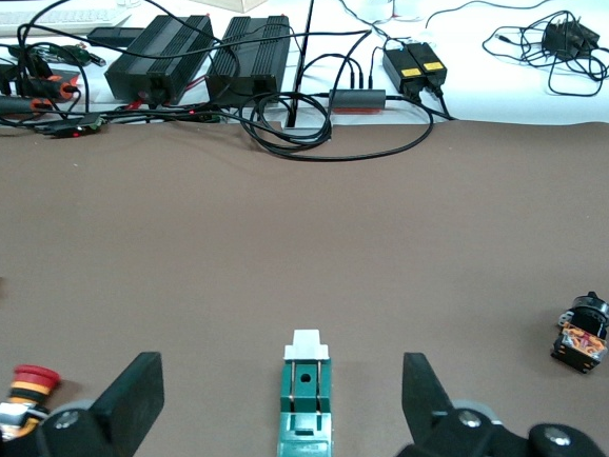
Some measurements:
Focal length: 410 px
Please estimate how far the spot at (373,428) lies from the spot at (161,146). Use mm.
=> 505 mm.
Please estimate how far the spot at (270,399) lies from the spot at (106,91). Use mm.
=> 668 mm.
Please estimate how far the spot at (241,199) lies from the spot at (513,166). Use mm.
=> 386 mm.
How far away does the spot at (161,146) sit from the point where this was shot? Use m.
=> 0.644 m.
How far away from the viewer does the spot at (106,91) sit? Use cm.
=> 77.4 cm.
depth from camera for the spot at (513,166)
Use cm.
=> 57.0 cm.
